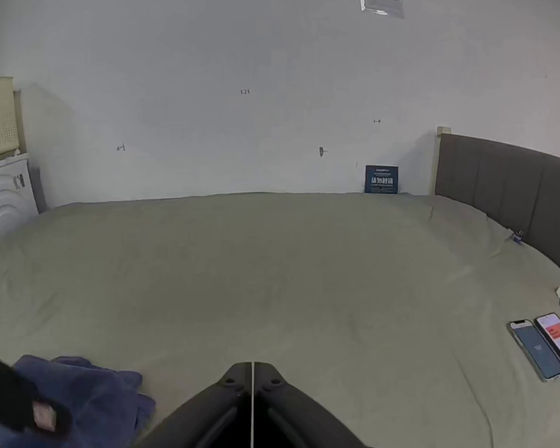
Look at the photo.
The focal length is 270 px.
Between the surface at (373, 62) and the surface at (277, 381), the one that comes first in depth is the surface at (277, 381).
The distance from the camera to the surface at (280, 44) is 1.028 m.
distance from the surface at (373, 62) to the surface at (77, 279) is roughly 1.391 m
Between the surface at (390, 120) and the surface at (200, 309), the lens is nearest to the surface at (200, 309).
